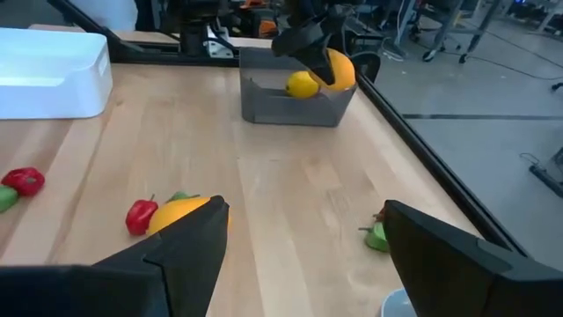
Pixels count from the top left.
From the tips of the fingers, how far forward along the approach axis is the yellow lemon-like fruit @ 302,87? That'd be 429 mm.
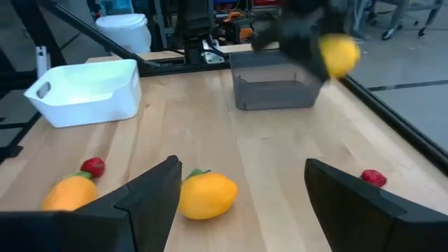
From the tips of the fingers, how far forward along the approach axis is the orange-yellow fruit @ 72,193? That'd be 143 mm.
